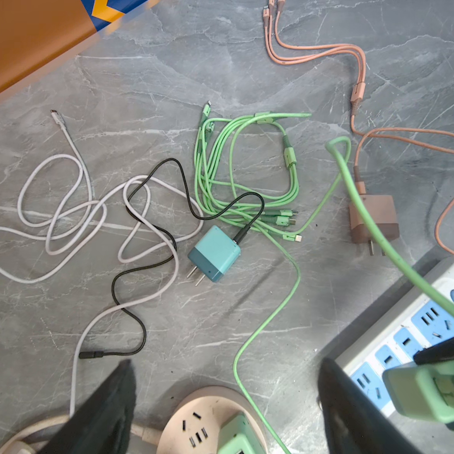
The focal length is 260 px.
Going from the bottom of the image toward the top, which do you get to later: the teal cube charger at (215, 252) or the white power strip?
the teal cube charger
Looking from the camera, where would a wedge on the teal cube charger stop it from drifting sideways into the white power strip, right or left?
right
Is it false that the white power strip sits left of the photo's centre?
yes
